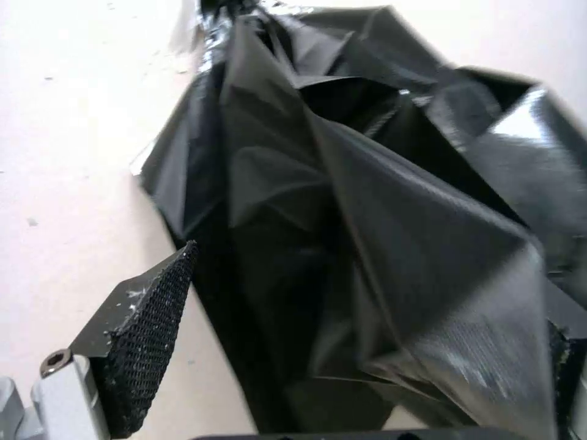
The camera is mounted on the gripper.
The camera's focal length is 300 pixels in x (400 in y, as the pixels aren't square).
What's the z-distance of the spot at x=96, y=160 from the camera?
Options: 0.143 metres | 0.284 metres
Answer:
0.284 metres
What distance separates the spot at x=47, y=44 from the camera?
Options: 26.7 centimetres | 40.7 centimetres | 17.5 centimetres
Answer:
26.7 centimetres
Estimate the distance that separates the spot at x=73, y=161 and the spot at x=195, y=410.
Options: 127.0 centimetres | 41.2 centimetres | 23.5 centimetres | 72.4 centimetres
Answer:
23.5 centimetres
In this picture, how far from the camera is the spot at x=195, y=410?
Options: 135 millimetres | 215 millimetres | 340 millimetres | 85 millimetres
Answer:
340 millimetres
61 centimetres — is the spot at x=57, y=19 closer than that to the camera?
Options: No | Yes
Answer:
Yes
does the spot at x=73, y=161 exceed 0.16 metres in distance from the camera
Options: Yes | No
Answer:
Yes
